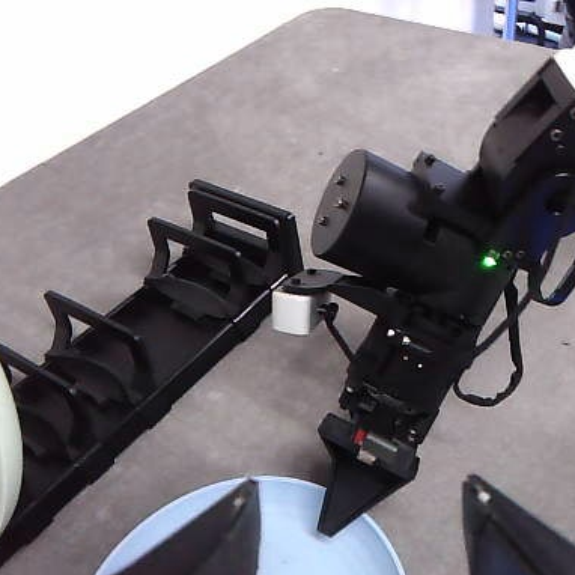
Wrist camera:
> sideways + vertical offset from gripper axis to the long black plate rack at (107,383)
left by 19.8 centimetres; down by 13.0 centimetres
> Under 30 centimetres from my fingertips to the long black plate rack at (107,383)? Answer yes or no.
no
